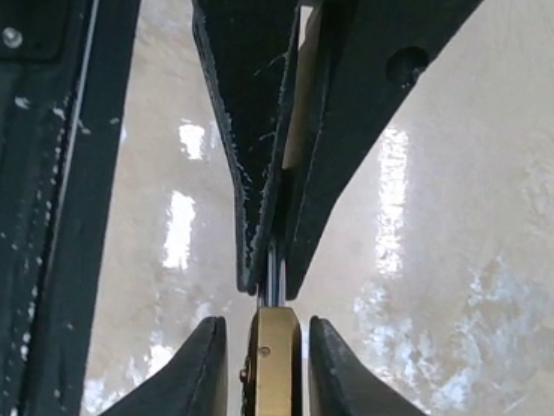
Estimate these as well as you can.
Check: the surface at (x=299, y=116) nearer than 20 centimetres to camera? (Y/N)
Y.

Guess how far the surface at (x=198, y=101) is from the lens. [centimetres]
43.6 centimetres.

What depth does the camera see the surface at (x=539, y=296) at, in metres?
0.383 metres.

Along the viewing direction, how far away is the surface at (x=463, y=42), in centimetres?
44.3 centimetres.

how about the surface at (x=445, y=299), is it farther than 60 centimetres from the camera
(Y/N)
N.

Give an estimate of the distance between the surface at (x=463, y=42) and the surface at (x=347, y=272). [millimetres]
193 millimetres.

